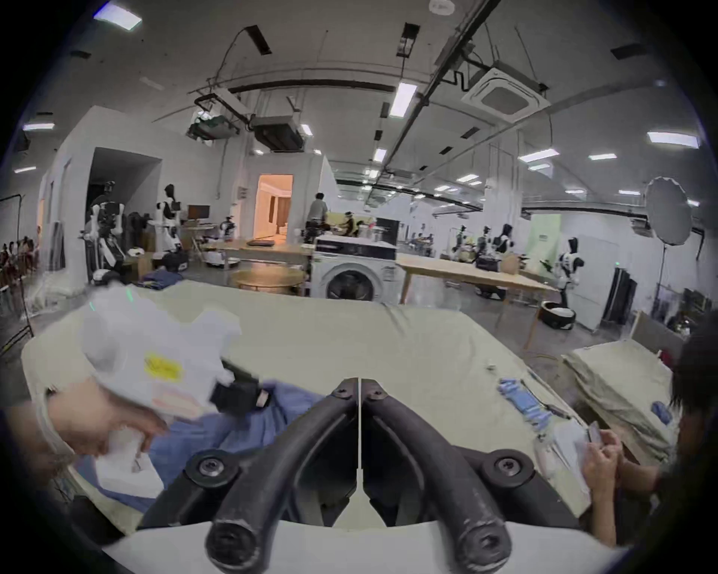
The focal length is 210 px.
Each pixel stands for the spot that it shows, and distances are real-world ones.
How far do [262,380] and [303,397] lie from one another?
13.3cm

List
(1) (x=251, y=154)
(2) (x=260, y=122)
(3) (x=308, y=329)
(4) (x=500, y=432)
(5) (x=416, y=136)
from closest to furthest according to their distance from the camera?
1. (4) (x=500, y=432)
2. (3) (x=308, y=329)
3. (2) (x=260, y=122)
4. (1) (x=251, y=154)
5. (5) (x=416, y=136)

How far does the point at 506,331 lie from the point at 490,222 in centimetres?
472.4

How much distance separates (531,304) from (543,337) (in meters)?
1.862

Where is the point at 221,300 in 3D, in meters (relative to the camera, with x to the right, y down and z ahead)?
(-0.655, 0.062, 0.879)

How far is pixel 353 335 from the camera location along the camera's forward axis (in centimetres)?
75.6

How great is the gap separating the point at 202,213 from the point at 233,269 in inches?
94.84

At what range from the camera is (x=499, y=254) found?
3655mm

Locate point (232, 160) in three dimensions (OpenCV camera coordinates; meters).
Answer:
(-3.641, -3.641, 4.714)

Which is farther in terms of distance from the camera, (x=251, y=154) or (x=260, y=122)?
(x=251, y=154)

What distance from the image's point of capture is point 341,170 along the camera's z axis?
26.949 ft

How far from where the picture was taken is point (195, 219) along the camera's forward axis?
4.097 meters

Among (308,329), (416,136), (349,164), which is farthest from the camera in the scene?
(349,164)

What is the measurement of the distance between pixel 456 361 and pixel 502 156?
732.6cm

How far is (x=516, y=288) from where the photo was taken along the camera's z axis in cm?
154.6

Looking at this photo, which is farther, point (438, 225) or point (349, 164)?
point (349, 164)

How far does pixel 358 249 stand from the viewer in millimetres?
1456

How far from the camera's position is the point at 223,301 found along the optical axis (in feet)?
2.873

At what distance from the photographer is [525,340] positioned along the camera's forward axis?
2.084 meters

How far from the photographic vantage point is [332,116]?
6.151 meters

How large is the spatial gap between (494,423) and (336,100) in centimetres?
805.7

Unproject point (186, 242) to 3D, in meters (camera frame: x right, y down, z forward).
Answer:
(-3.729, -0.964, 3.550)

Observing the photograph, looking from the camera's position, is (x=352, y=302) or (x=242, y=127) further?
(x=242, y=127)
